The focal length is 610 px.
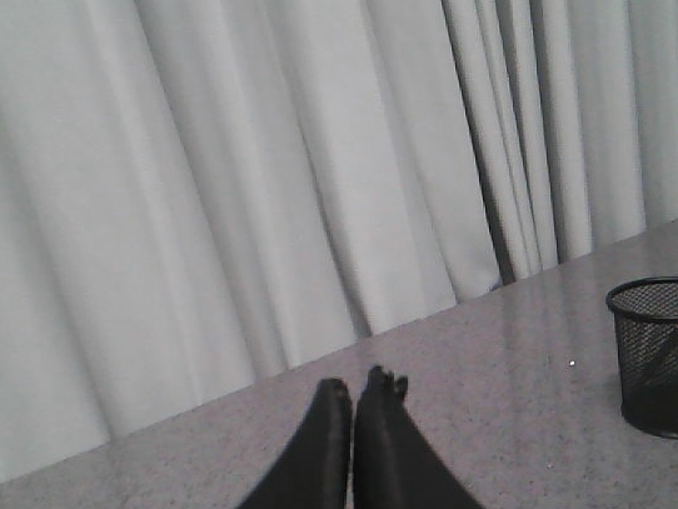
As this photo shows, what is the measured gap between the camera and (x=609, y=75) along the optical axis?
0.888 meters

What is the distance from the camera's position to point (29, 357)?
59.2 cm

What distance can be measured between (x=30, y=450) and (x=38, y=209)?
0.758ft

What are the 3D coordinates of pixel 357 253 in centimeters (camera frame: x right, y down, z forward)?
(2.2, -0.2, 75.3)

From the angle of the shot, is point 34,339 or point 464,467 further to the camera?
point 34,339

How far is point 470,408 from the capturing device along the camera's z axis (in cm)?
55.7

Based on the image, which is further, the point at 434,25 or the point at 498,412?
the point at 434,25

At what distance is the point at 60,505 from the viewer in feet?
1.768

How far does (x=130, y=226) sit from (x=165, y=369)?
15.6 cm

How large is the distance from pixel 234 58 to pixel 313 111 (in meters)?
0.118

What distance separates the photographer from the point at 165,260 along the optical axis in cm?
63.2

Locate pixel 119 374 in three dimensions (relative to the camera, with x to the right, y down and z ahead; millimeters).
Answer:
(-228, 125, 653)

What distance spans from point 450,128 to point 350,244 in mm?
209

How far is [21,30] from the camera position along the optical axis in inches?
22.44

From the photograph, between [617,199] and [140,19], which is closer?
[140,19]

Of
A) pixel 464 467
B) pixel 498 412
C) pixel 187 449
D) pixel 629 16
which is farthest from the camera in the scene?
pixel 629 16

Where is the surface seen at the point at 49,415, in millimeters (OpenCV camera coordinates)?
(-279, 155, 609)

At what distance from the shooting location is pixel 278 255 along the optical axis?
68.9 cm

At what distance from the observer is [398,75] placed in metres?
0.775

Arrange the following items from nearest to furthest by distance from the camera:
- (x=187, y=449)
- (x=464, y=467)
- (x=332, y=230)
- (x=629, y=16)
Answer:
(x=464, y=467) < (x=187, y=449) < (x=332, y=230) < (x=629, y=16)

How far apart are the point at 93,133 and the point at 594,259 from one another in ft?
2.198

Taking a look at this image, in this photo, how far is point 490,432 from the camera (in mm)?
515

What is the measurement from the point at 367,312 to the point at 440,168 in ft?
0.709
